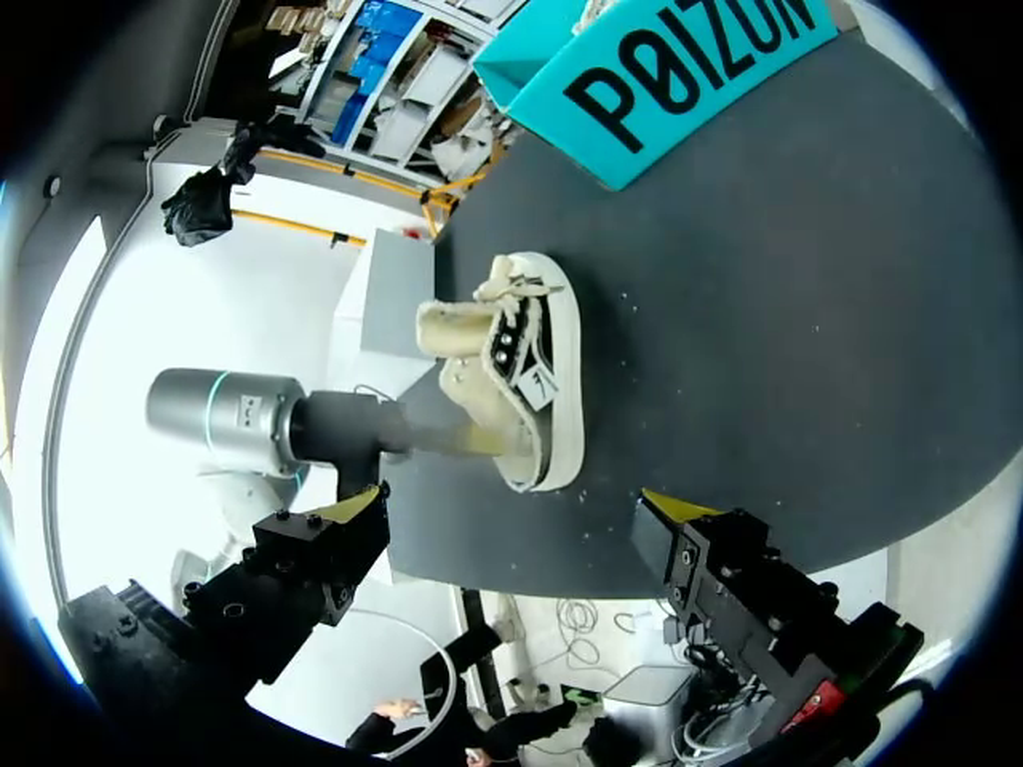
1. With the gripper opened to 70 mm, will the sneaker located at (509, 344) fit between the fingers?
no
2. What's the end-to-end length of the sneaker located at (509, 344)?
~200 mm
